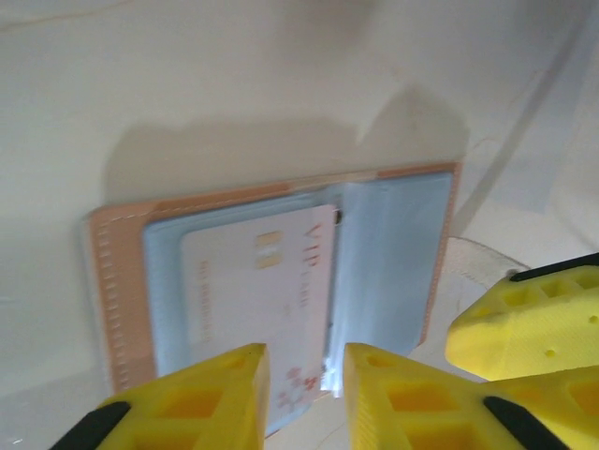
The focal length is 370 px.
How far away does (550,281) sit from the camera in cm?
13.2

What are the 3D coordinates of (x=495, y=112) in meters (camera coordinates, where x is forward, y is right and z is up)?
(0.189, 0.101, 0.058)

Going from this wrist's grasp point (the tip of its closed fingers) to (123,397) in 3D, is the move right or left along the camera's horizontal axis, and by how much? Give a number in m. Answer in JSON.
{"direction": "left", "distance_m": 0.034}

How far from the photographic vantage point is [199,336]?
0.107 metres

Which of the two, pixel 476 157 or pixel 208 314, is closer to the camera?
pixel 208 314

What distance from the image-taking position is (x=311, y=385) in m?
0.153

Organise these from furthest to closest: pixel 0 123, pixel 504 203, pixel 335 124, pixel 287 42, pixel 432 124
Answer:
pixel 504 203, pixel 432 124, pixel 335 124, pixel 287 42, pixel 0 123

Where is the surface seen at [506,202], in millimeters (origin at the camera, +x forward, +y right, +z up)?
(233, 132, 14)

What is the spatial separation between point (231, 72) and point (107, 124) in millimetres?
34

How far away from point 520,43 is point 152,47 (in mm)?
182

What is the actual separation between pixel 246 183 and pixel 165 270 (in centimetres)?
3.5

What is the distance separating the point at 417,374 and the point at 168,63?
88 millimetres

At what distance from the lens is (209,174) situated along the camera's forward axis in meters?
0.103

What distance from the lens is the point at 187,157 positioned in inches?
3.83

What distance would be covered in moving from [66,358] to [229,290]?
0.045m

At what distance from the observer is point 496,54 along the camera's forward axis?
0.172 meters

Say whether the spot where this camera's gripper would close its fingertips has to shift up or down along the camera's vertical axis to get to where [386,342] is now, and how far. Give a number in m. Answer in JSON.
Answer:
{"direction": "down", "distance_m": 0.023}

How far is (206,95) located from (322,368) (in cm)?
11.5

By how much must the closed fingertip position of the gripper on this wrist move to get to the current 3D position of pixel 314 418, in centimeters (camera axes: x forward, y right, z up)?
(8.3, 0.6, -5.9)

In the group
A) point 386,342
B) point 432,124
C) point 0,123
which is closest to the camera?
point 0,123

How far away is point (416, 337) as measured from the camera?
0.672 ft

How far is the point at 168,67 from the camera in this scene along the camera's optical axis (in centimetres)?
8.7

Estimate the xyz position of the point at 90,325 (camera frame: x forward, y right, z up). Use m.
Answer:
(0.095, -0.055, -0.026)

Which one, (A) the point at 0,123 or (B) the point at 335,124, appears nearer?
(A) the point at 0,123

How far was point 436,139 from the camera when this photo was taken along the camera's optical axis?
16.4 centimetres

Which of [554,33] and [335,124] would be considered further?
[554,33]

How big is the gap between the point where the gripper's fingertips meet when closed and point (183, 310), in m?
0.036
